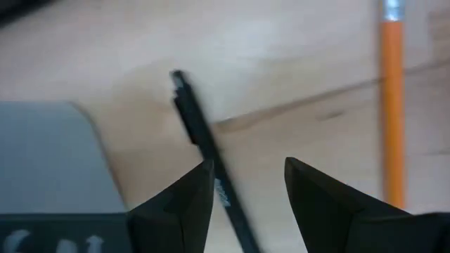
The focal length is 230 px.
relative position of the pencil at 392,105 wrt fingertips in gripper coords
My fingers reach the pencil at 392,105 once I move 71 millimetres to the right, 28 millimetres up and 11 millimetres forward.
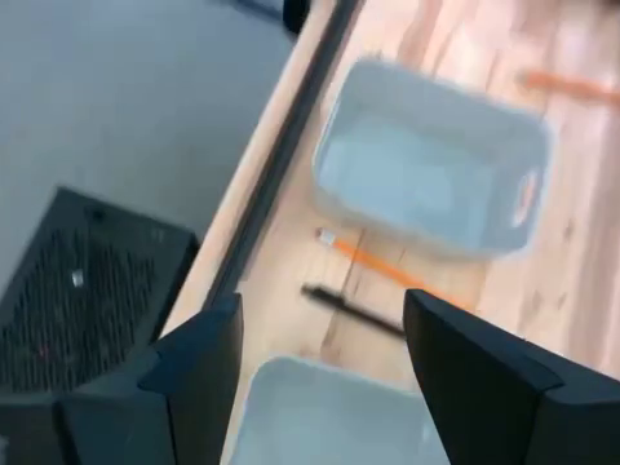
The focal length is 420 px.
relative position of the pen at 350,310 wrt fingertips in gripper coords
My fingers reach the pen at 350,310 once I move 53 millimetres to the right, 147 millimetres down and 257 millimetres forward.
